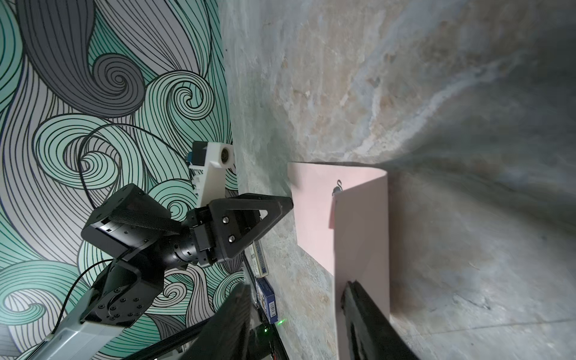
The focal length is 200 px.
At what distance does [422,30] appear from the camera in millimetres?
101

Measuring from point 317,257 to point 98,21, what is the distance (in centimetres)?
61.3

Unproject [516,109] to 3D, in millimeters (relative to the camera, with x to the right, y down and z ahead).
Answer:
(84, -24, 76)

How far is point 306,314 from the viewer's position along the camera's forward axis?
0.30 metres

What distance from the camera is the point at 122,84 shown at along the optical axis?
0.47m

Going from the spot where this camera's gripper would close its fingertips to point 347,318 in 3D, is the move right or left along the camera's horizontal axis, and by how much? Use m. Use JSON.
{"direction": "right", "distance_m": 0.022}

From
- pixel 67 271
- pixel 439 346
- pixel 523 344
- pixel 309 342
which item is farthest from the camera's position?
pixel 67 271

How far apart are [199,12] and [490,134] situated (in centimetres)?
62.3

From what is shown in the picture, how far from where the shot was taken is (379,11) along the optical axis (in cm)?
12.0

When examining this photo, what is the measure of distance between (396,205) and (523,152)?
6.4 centimetres

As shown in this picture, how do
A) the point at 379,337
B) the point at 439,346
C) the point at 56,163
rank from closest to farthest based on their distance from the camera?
the point at 379,337 → the point at 439,346 → the point at 56,163

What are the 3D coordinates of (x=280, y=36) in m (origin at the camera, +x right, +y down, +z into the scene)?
(-0.015, -0.150, 0.230)

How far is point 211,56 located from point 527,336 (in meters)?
0.65

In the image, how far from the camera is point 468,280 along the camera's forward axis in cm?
10.0

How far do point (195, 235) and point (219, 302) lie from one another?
713 millimetres

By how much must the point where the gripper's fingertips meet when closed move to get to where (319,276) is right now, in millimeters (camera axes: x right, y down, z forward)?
(30, 59, 147)

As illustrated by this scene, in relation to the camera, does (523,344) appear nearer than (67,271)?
Yes

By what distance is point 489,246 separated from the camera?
9.0 cm

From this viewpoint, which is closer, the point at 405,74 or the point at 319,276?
the point at 405,74

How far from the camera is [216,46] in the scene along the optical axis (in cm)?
52.8

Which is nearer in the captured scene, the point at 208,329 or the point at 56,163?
the point at 208,329

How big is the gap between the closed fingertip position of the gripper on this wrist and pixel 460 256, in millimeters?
84

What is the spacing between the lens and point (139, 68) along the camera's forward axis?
0.47 meters

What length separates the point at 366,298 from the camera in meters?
0.08

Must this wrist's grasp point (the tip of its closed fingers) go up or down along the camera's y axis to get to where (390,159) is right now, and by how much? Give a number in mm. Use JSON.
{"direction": "up", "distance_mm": 62}

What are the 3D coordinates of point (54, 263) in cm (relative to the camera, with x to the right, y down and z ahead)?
(-60.1, 20.1, 50.9)

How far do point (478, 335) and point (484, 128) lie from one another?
95 millimetres
